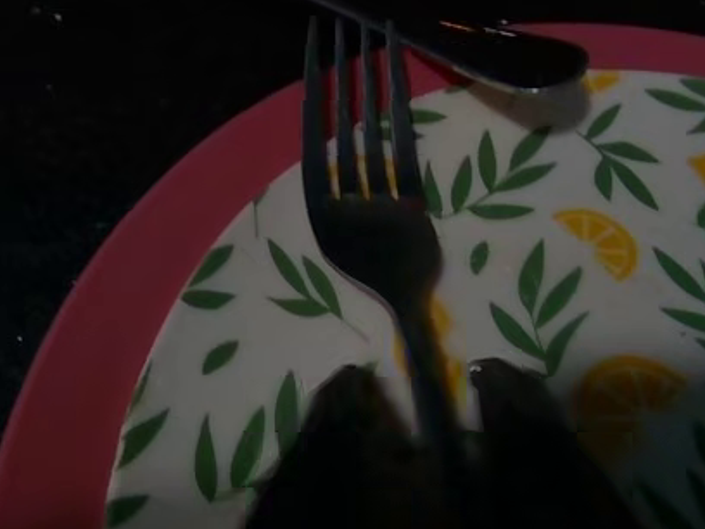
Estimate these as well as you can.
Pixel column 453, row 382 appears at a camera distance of 10.3 centimetres.
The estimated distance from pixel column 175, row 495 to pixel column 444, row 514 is 3.8 centimetres.
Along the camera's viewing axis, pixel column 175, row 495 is 9.9 centimetres out.
